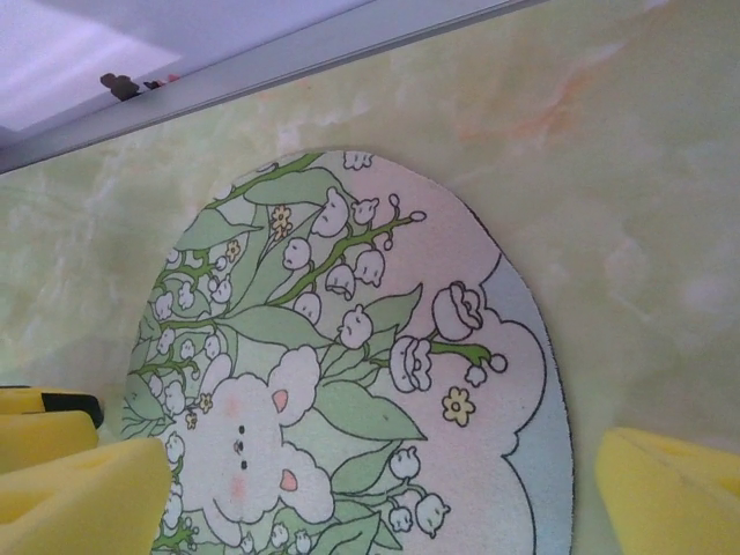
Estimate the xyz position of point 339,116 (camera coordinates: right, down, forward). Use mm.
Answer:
(-12, -56, 155)

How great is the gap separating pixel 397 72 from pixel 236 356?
111mm

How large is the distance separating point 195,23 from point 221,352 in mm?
150

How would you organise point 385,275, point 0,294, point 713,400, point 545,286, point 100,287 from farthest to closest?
1. point 0,294
2. point 100,287
3. point 385,275
4. point 545,286
5. point 713,400

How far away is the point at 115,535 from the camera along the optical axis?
7.7 centimetres

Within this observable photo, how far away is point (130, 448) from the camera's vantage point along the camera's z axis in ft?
0.271

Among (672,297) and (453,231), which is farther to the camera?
(453,231)

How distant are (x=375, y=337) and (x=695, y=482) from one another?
0.269 feet

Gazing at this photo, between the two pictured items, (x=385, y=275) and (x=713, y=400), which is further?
(x=385, y=275)

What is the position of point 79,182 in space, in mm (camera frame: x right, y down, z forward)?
(-171, -56, 259)

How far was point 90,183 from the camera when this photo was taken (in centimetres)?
25.0

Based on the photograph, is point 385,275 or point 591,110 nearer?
point 591,110

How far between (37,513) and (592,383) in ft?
0.337

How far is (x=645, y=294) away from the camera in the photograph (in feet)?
0.316

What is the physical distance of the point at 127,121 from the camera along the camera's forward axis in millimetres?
259

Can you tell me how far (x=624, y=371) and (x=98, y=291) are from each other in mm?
232

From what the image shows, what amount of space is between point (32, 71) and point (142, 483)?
281mm

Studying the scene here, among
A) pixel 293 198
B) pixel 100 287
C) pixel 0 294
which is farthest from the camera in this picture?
pixel 0 294

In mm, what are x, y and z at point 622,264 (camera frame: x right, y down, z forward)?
(56, -3, 100)

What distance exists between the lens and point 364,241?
0.139 metres

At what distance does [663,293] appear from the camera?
0.311 feet

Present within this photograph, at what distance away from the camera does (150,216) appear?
210 millimetres

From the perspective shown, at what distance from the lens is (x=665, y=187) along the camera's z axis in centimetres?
9.8
